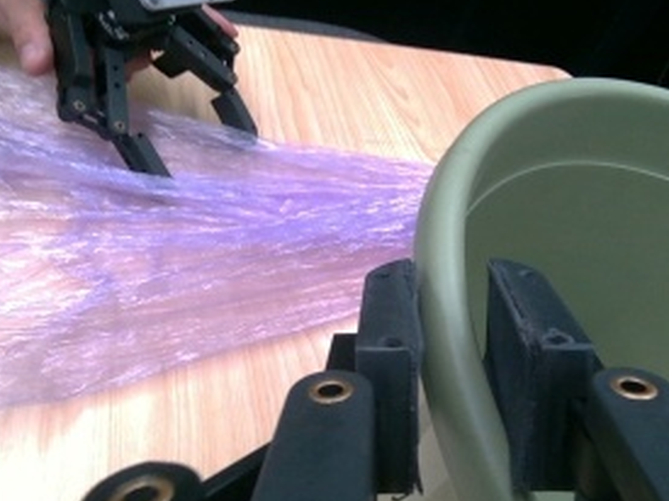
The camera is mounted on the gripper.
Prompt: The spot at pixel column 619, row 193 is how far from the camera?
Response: About 203 mm from the camera.

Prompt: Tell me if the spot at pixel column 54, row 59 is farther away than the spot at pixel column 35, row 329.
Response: Yep.

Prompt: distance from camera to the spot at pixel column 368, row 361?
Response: I'd estimate 73 mm.

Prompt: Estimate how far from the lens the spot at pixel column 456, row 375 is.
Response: It's about 85 mm away.

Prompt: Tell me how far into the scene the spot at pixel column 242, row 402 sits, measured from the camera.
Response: About 283 mm from the camera.

